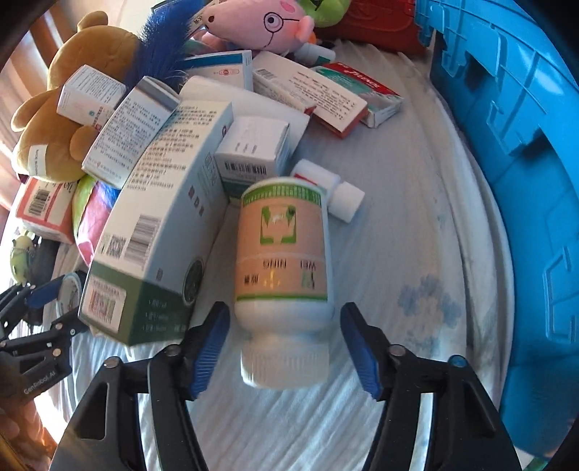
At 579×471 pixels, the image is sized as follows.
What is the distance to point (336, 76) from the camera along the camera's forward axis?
19.5 centimetres

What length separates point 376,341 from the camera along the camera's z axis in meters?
0.081

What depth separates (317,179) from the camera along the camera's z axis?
14.0 cm

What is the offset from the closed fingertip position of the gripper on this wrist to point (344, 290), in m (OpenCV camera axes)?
(0.037, -0.009, 0.008)

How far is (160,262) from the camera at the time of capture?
8.4cm

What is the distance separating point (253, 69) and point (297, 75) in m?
0.045

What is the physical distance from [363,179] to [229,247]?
0.116 metres

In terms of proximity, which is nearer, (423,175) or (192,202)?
(192,202)

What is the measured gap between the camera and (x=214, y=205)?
0.132 metres

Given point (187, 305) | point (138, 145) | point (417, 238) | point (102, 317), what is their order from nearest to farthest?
1. point (102, 317)
2. point (138, 145)
3. point (187, 305)
4. point (417, 238)

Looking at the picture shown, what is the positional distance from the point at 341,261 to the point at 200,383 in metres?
0.111

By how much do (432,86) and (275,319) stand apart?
0.354 meters

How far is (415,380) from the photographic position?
57 millimetres

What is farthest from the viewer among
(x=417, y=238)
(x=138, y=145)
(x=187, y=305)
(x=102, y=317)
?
(x=417, y=238)

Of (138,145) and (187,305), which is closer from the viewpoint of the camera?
(138,145)

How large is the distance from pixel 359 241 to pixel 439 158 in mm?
125

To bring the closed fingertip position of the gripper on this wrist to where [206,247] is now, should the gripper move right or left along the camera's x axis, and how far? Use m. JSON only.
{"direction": "left", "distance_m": 0.051}

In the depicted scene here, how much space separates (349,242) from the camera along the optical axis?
14.8cm

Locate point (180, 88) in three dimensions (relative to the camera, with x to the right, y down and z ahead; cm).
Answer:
(-7.8, -11.7, 12.0)

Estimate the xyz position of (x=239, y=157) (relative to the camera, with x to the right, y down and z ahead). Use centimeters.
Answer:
(-2.5, -4.8, 11.0)

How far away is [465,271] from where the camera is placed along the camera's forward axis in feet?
0.400

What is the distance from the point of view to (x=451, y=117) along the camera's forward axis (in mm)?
177

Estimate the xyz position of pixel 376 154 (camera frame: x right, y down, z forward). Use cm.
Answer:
(8.1, -8.2, 17.4)

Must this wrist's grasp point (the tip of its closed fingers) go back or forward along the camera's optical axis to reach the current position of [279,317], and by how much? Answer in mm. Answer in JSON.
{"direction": "back", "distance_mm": 42}

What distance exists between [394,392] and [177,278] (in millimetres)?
106

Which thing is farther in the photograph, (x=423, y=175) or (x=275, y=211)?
(x=423, y=175)

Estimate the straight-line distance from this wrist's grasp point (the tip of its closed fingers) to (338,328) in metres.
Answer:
0.035
